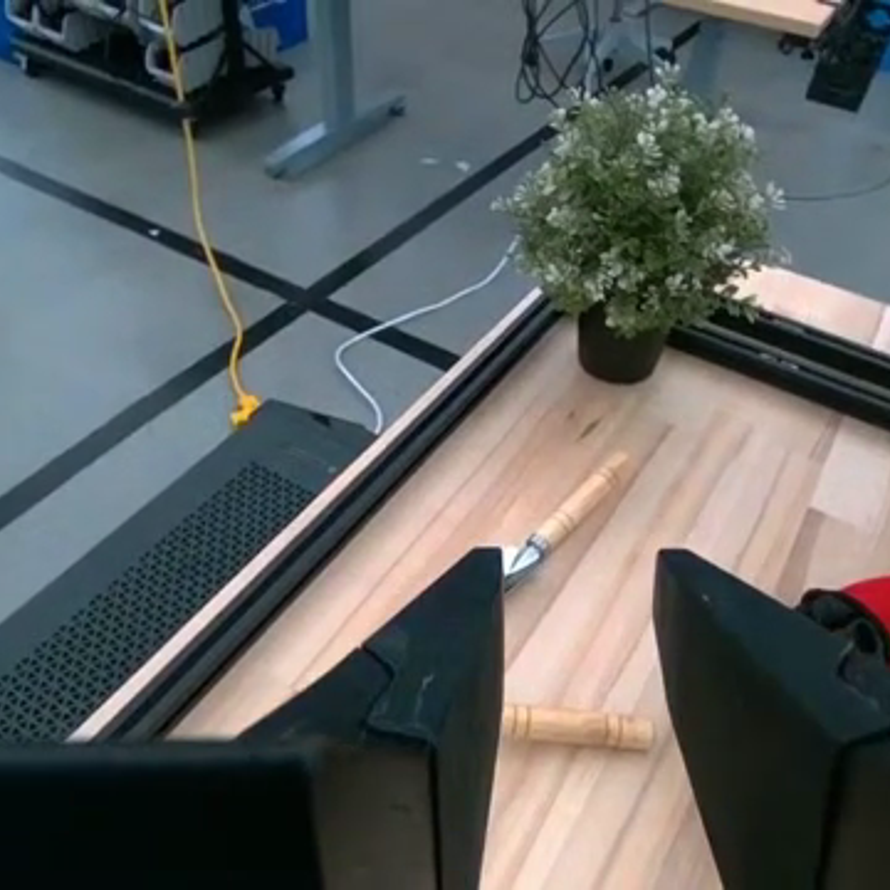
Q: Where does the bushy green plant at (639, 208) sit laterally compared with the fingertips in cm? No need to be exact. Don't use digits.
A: Right: seven centimetres
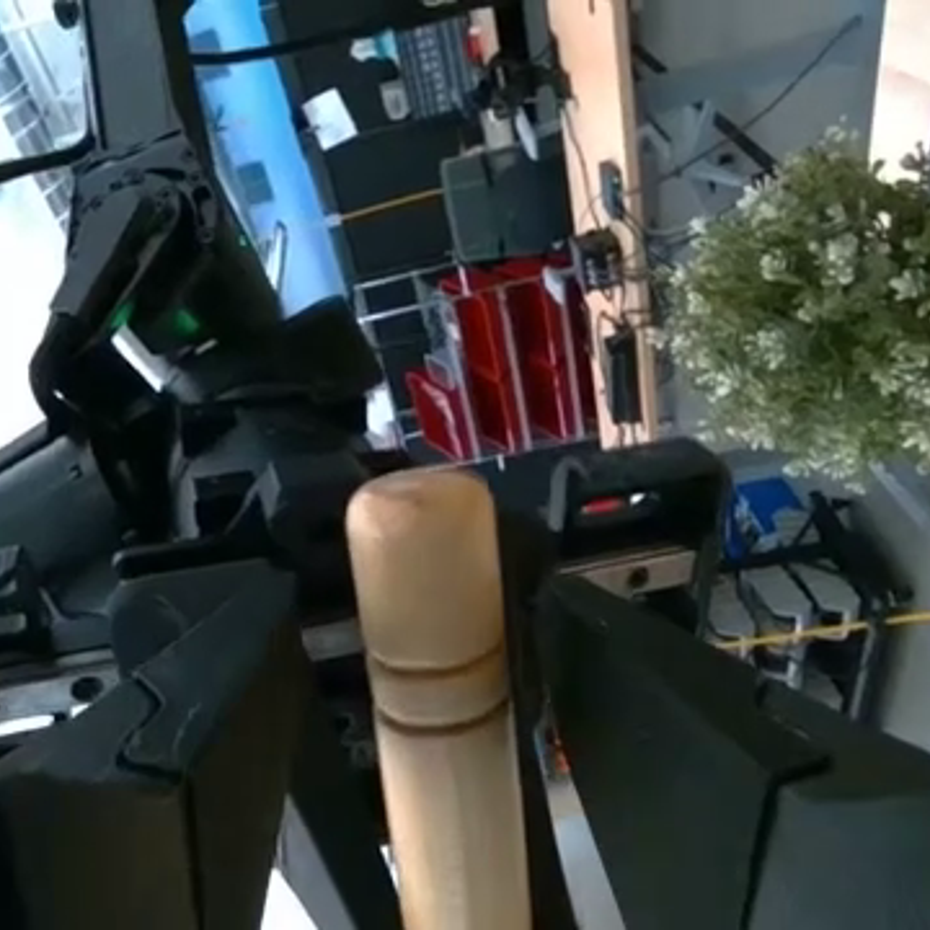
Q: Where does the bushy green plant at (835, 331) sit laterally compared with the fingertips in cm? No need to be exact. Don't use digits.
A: Right: twenty-three centimetres
